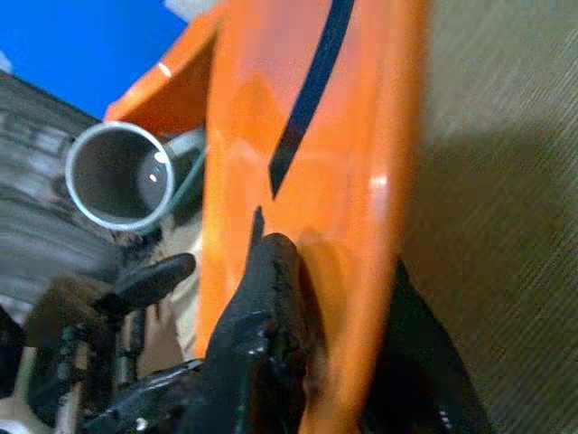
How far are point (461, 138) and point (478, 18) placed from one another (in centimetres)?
5.9

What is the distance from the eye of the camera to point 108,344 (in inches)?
9.10

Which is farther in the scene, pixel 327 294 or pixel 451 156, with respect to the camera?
pixel 451 156

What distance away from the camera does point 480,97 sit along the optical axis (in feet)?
0.46

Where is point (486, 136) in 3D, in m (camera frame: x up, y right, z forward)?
(0.027, 0.072, 0.132)

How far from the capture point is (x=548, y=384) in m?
0.09

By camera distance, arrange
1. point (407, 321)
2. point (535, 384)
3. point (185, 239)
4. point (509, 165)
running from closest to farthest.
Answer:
point (407, 321) → point (535, 384) → point (509, 165) → point (185, 239)

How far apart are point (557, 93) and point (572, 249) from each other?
5.3cm

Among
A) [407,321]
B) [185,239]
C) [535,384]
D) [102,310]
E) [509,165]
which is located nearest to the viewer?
[407,321]

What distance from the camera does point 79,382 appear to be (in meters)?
0.21

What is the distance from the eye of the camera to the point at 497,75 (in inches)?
5.46

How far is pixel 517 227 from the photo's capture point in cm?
11.3

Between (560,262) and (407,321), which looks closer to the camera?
(407,321)

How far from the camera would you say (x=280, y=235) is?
0.295ft

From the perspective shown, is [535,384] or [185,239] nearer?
[535,384]

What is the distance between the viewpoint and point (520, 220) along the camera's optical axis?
11.3 cm

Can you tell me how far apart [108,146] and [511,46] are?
27.4cm

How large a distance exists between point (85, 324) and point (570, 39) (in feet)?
0.89

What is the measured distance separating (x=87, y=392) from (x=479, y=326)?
21.4 centimetres

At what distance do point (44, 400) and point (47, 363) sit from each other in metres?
0.02

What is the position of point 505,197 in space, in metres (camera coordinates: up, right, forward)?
(0.005, 0.071, 0.119)

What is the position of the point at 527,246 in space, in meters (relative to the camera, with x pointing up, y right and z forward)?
(-0.010, 0.072, 0.109)

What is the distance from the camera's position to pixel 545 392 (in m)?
0.09
